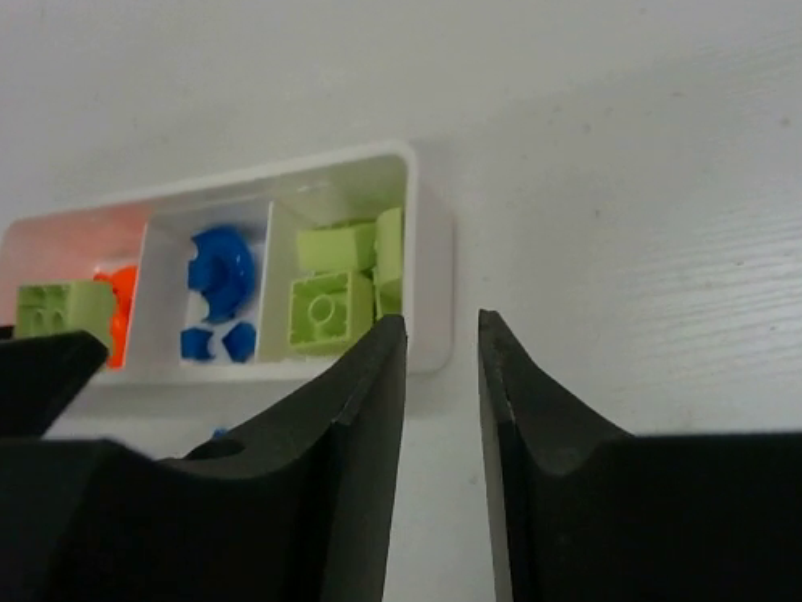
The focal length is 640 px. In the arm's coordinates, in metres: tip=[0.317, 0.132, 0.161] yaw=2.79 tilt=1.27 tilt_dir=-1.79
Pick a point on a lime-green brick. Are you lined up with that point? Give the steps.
Lime-green brick: at (79, 305)
Going straight down, the gripper lands at: (588, 397)
Gap right in the image ≈ -0.133 m
Gap up in the image ≈ 0.022 m
Image right, in the arm's axes = (cos(yaw), sin(yaw)) = (cos(2.79), sin(2.79)) = (-0.939, 0.344)
Image up, in the arm's axes = (-sin(yaw), cos(yaw)) = (-0.344, -0.939)
Move = gap right · image right + gap up · image up = -0.133 · (-0.939, 0.344) + 0.022 · (-0.344, -0.939) = (0.117, -0.066) m
Goal = tip + move = (0.317, 0.132) + (0.117, -0.066) = (0.434, 0.066) m
Length of the move = √(0.117² + (-0.066)²) = 0.134 m
Lined up (within 0.02 m)? 0.134 ≥ 0.02, so no
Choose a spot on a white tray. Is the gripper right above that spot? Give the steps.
White tray: at (147, 227)
Going straight down, the gripper lands at: (588, 397)
Gap right in the image ≈ -0.220 m
Gap up in the image ≈ 0.098 m
Image right, in the arm's axes = (cos(yaw), sin(yaw)) = (cos(2.79), sin(2.79)) = (-0.939, 0.344)
Image up, in the arm's axes = (-sin(yaw), cos(yaw)) = (-0.344, -0.939)
Move = gap right · image right + gap up · image up = -0.220 · (-0.939, 0.344) + 0.098 · (-0.344, -0.939) = (0.173, -0.168) m
Goal = tip + move = (0.317, 0.132) + (0.173, -0.168) = (0.490, -0.036) m
Length of the move = √(0.173² + (-0.168)²) = 0.241 m
Lined up (within 0.02 m)? 0.241 ≥ 0.02, so no
